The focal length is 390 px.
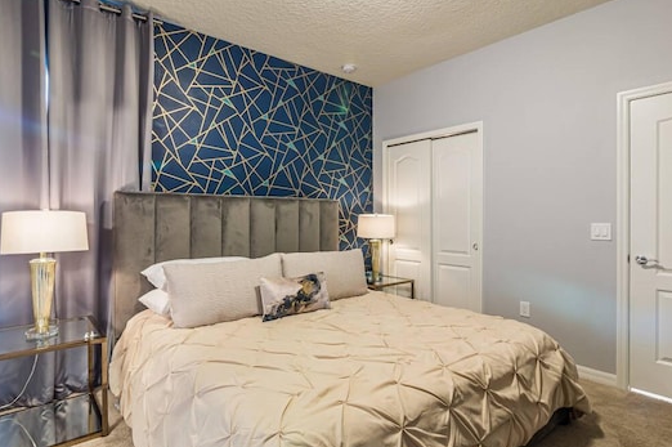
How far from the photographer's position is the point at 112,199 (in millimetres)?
2635

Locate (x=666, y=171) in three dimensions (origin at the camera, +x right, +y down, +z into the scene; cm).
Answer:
(212, -33, 254)

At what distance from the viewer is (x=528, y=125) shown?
3.17m

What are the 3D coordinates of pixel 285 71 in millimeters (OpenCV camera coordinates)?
(-480, -1423, 3633)

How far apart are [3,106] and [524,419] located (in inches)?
128

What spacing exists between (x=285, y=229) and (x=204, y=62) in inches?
59.3

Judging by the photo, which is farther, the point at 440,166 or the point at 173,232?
the point at 440,166

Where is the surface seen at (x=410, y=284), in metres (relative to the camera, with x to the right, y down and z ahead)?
(0.77, 0.63, 4.05)

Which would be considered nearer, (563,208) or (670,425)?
(670,425)

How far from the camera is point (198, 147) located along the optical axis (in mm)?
3092

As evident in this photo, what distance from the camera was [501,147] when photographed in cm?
333

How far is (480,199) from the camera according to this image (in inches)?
137

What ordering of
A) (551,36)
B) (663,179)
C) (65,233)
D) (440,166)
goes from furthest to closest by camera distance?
(440,166)
(551,36)
(663,179)
(65,233)

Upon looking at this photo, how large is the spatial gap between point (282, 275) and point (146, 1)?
2101 mm

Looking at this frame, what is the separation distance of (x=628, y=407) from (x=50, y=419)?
347 centimetres

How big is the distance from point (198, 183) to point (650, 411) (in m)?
3.43

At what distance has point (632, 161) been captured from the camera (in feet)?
8.77

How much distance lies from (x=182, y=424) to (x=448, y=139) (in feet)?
10.6

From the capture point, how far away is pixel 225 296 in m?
2.26

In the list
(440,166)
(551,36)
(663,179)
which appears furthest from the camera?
(440,166)

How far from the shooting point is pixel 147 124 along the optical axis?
9.14 feet

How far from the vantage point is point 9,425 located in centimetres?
211
